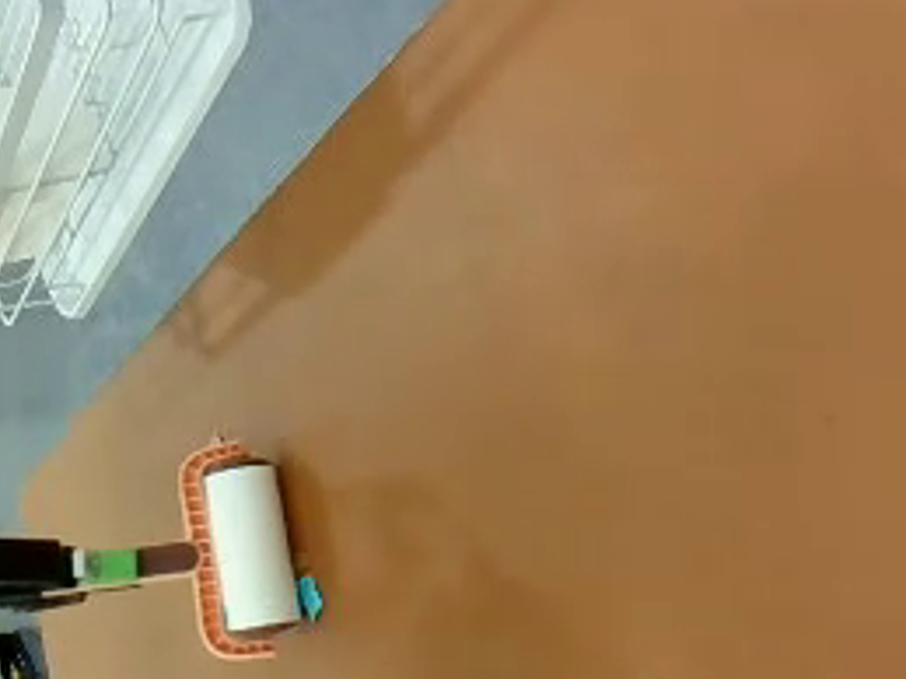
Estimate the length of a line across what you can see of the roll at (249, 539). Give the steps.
Real size ≈ 10.6 cm
Edges: (239, 468), (264, 634)
Size in pixels = sqrt((264 - 239)^2 + (634 - 468)^2) = 168 px
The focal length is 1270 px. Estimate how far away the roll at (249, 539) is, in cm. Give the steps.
Distance from the camera = focal length * real size / size in pixels = 1270 * 10.6 / 168 = 80.1 cm
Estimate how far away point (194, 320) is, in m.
0.967
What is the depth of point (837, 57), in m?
0.421
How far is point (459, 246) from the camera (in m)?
0.649
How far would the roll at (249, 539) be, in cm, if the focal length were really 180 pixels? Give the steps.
Distance from the camera = focal length * real size / size in pixels = 180 * 10.6 / 168 = 11.4 cm
